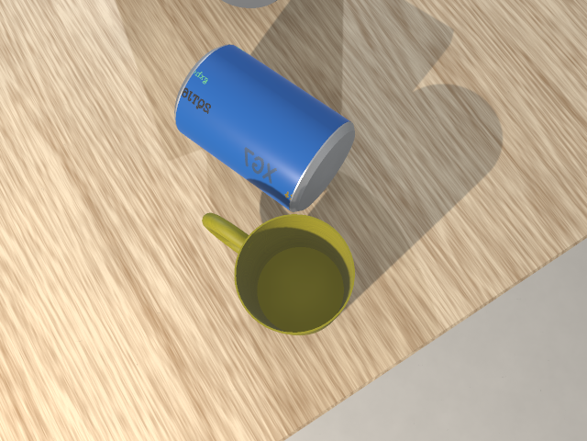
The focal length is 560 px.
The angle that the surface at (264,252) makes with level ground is 87°.
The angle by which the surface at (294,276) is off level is 0°.
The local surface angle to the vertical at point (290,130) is 87°.
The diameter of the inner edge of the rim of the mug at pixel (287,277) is 68 mm.
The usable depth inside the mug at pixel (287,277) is 74 mm.
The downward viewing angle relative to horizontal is 75°.
